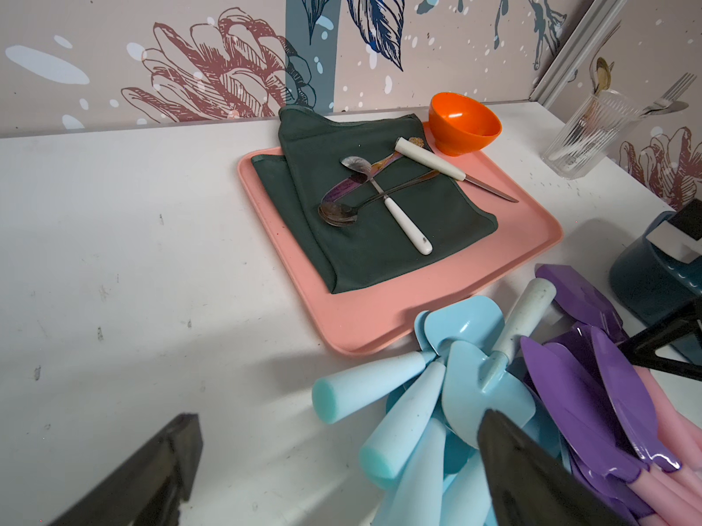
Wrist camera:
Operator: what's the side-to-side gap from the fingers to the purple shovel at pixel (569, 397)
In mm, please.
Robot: right: 196
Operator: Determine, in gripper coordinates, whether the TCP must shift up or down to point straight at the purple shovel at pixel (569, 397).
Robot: down
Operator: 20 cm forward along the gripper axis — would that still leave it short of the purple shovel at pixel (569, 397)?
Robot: no
